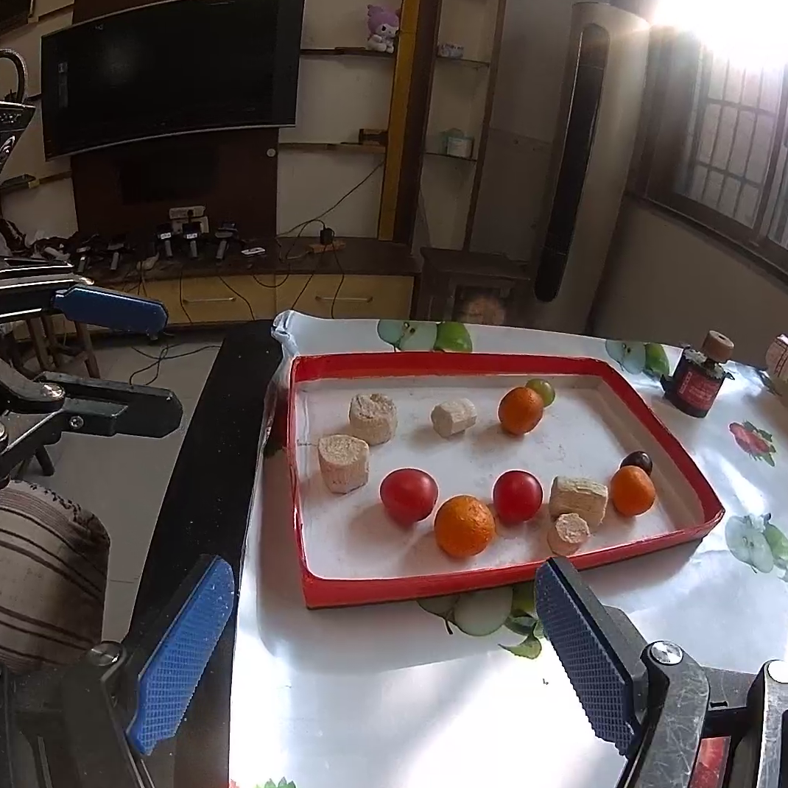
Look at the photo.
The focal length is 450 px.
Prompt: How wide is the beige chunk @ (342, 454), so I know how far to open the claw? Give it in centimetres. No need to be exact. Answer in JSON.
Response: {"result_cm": 3}

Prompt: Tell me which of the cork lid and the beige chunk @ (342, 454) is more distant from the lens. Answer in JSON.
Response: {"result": "cork lid"}

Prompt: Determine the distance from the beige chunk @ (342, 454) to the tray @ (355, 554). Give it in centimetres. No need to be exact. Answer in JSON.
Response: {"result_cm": 6}

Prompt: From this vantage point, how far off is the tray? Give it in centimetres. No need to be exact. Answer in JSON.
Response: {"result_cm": 25}

